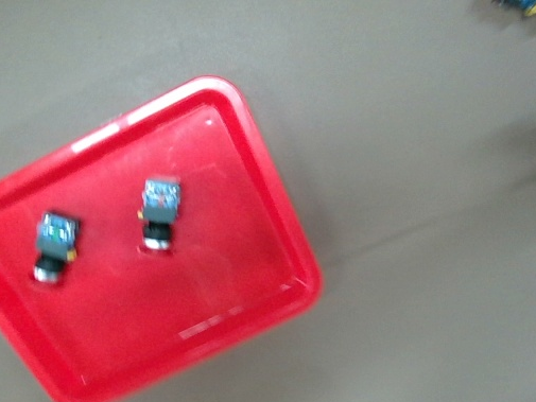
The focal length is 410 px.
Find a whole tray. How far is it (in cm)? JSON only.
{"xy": [262, 309], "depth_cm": 45.9}
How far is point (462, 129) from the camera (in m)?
0.437
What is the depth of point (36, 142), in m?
0.407
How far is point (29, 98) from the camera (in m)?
0.395
